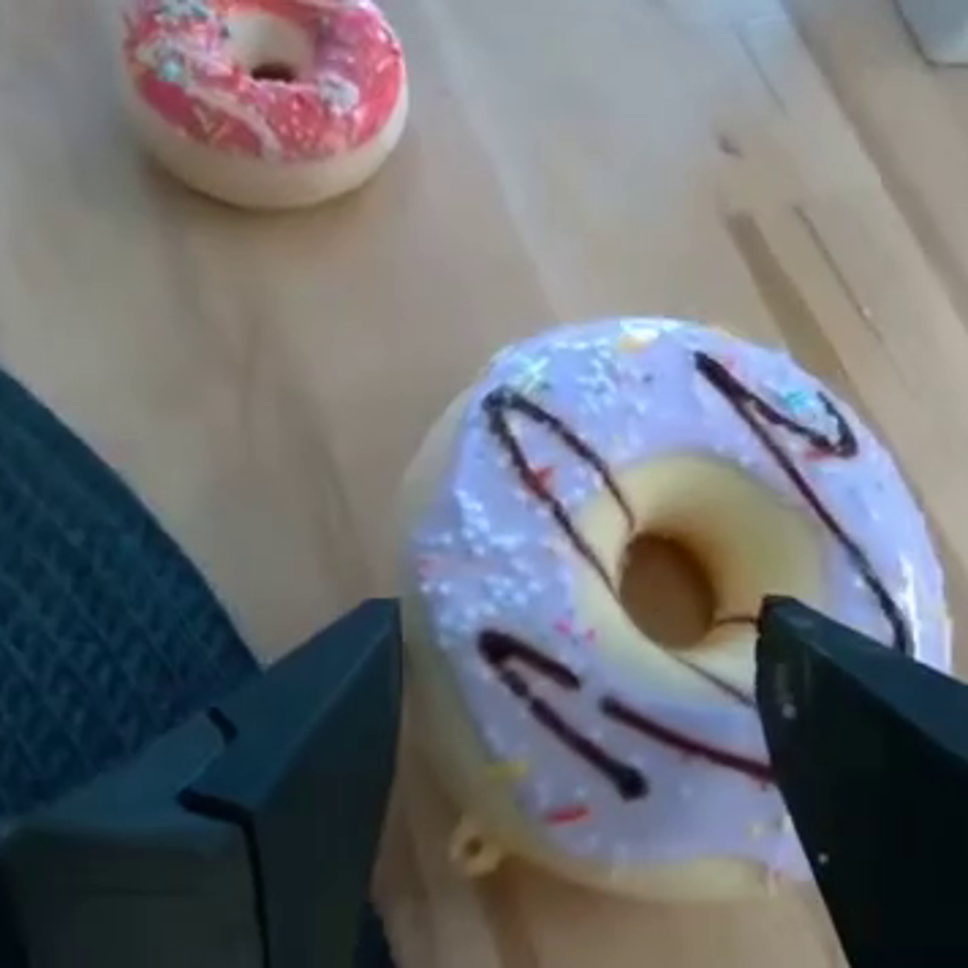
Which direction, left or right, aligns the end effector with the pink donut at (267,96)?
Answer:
Relative to the gripper, the pink donut at (267,96) is on the left.
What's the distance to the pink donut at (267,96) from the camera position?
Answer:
The range from the camera to the pink donut at (267,96) is 13.8 cm.
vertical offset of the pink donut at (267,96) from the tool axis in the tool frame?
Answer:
According to the wrist camera, the pink donut at (267,96) sits relative to the claw's center line at 6.4 cm up.
